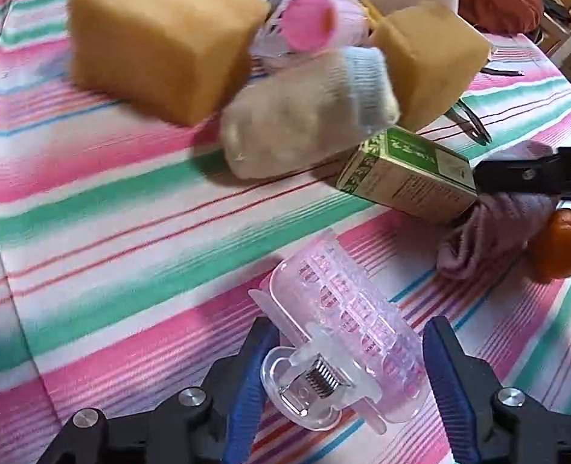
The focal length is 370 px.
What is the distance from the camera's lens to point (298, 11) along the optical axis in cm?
14.1

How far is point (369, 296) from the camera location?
0.425 ft

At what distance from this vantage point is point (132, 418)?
0.257 feet

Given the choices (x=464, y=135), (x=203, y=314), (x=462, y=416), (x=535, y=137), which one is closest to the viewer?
(x=462, y=416)

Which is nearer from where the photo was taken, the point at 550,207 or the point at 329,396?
the point at 329,396

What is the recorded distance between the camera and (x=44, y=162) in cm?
13.9

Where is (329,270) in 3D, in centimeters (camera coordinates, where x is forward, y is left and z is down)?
(12.8, -1.5, 1.3)

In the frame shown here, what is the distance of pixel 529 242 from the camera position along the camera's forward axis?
8.02 inches

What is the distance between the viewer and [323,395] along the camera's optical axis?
108 mm

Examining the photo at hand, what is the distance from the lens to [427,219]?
194 mm

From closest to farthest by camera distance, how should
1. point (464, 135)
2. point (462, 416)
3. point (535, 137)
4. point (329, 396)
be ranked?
point (462, 416) → point (329, 396) → point (464, 135) → point (535, 137)

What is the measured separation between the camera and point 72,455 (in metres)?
0.059

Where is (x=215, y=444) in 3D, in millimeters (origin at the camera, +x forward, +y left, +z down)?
(69, 17, 45)

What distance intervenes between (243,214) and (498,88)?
334mm

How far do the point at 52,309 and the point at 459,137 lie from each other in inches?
10.82

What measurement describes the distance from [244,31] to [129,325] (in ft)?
0.425

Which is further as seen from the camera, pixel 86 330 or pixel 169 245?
pixel 169 245

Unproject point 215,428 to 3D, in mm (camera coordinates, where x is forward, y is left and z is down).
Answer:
(74, 17, 43)

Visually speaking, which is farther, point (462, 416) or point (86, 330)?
point (86, 330)

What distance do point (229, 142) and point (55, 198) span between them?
79 millimetres

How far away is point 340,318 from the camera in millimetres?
121

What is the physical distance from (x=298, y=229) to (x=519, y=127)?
0.930 feet

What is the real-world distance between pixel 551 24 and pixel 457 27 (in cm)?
159.1
